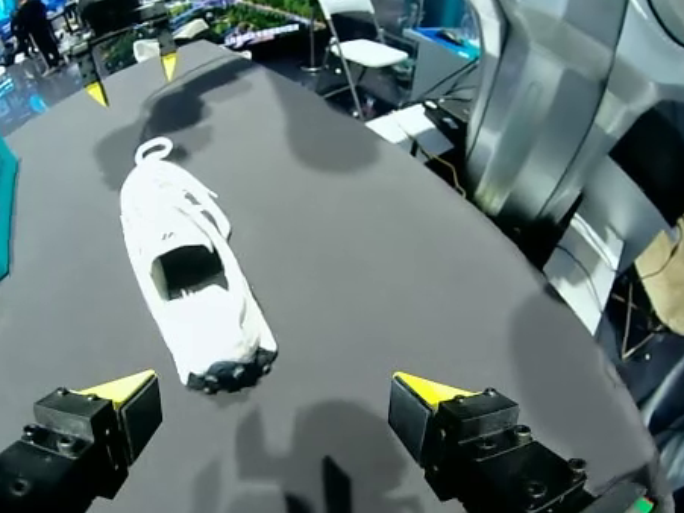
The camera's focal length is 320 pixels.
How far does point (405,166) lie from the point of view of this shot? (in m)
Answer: 0.448 m
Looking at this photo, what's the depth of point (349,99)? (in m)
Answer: 1.971 m
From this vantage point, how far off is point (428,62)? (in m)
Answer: 1.022 m
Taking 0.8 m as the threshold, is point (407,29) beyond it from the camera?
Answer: yes
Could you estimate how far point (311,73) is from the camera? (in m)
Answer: 2.209 m
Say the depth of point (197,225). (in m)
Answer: 0.238 m
